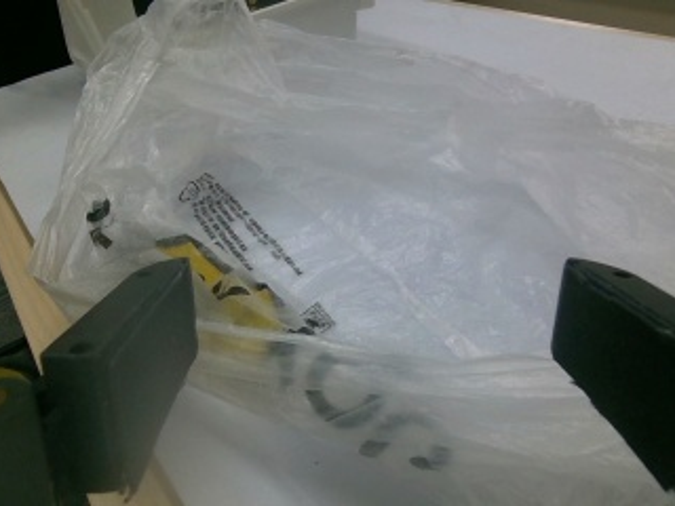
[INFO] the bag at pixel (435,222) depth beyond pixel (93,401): 0.193 meters.
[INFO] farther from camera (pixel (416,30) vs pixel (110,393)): Pixel (416,30).
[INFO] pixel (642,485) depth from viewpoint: 0.151 meters.
